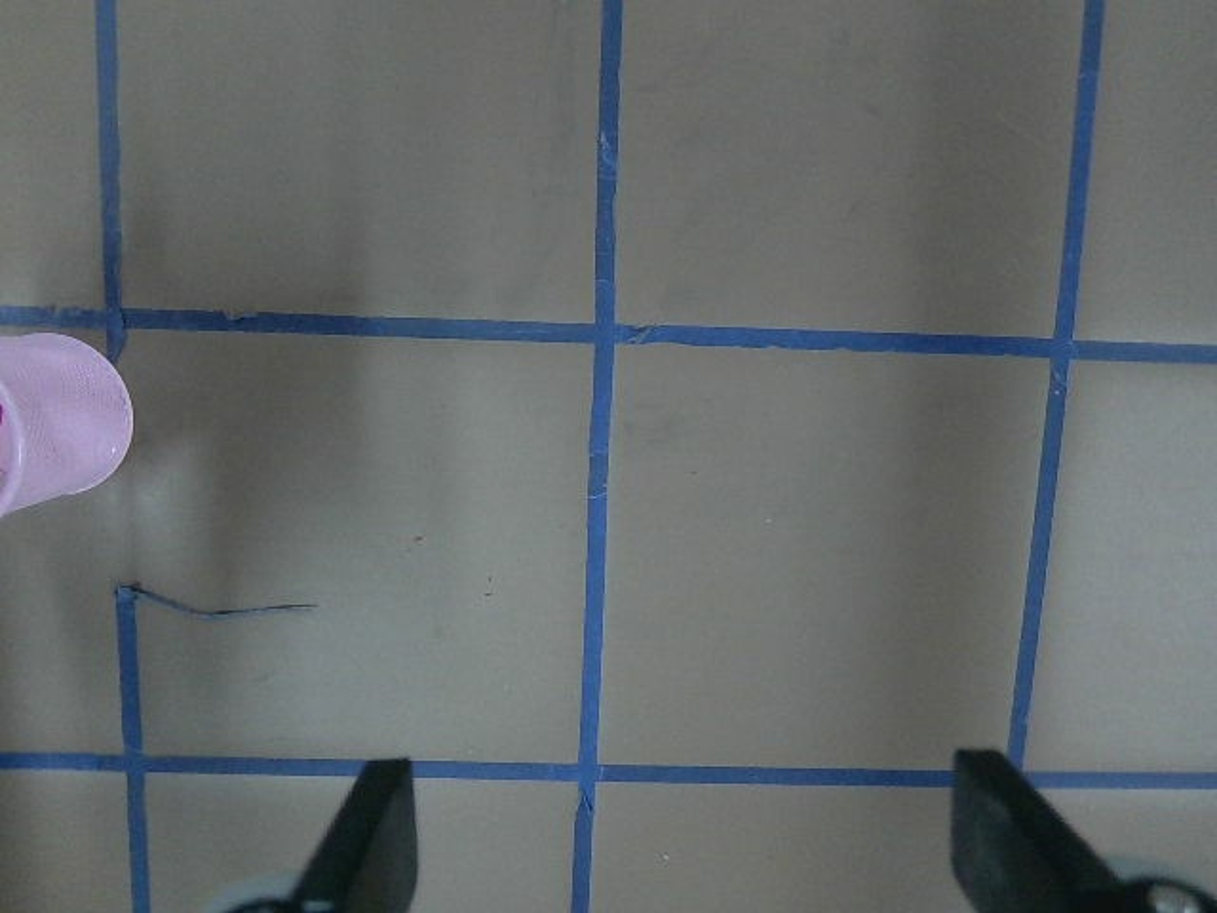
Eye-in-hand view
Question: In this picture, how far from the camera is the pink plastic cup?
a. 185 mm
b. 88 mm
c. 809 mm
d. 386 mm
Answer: d

